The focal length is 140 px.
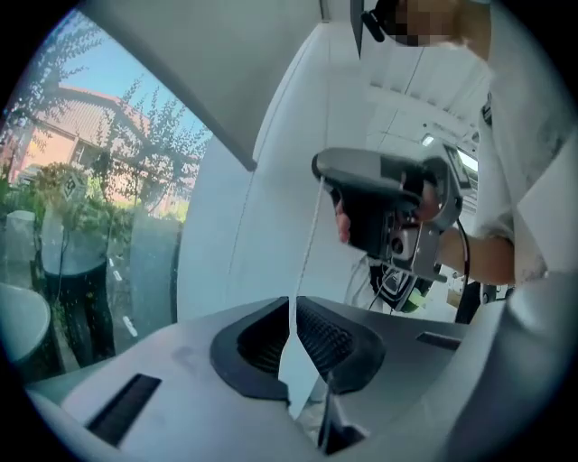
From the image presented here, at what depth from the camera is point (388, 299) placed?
0.464 metres

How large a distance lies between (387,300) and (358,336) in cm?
62.1

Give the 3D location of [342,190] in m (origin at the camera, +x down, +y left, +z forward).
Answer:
(-0.041, -0.053, 0.131)

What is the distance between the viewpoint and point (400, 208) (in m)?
0.116

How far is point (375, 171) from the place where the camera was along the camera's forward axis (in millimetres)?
100

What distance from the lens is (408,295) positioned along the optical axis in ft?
1.333

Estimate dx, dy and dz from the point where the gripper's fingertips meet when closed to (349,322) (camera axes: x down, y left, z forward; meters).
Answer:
(-0.008, -0.022, -0.053)

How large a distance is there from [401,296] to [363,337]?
0.603 m

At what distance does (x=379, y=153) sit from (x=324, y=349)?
15.6cm

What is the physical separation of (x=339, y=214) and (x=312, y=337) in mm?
120

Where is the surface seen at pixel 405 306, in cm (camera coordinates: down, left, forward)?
(30.4, -46.6, 40.8)

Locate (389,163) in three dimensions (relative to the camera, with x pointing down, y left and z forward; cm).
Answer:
(-6.0, -8.8, 9.7)

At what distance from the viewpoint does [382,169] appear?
9.8 cm

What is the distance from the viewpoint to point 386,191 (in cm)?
10.5

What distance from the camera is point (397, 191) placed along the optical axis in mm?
99

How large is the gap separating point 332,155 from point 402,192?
7.1 centimetres

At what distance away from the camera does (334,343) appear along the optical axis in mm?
59

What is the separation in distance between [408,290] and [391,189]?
558mm

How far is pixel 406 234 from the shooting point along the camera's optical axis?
106 millimetres
